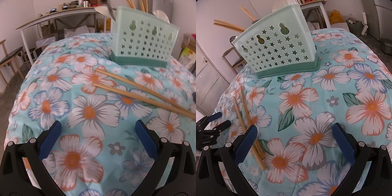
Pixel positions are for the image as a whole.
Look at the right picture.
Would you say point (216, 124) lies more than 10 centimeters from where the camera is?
yes

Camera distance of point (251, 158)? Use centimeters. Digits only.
10.9

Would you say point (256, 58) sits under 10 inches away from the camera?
yes

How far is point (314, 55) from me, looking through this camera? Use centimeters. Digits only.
17.8

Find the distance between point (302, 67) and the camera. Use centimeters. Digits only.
19.2

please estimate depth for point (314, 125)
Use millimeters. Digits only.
113

